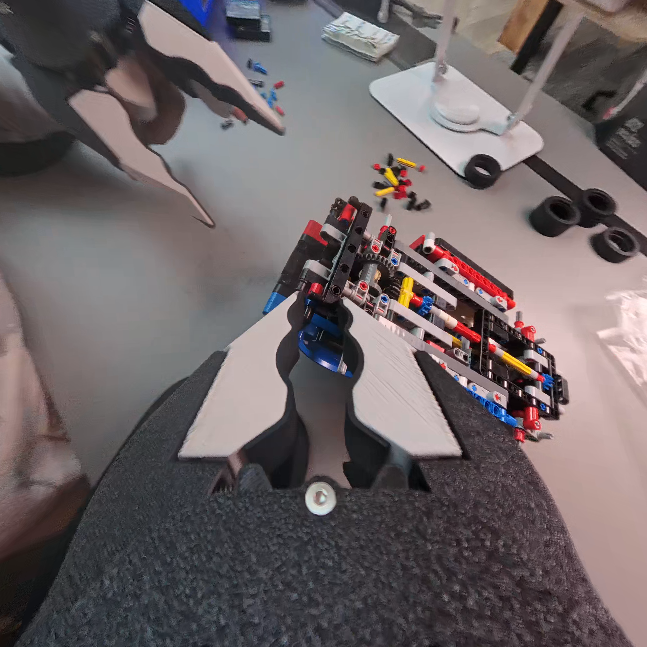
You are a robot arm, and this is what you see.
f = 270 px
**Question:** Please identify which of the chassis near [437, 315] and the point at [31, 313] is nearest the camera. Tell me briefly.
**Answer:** Going with the chassis near [437, 315].

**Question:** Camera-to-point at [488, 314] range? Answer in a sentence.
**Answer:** It's about 0.201 meters away.

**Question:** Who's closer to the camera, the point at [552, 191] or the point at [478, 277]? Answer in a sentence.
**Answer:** The point at [478, 277] is nearer the lens.

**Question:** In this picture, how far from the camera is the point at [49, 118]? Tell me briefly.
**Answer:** Roughly 0.240 meters from the viewpoint.

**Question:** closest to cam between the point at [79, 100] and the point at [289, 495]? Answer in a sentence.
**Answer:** The closer one is the point at [289, 495].

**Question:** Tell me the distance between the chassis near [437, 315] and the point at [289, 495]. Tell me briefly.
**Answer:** Around 0.154 meters, point to point.

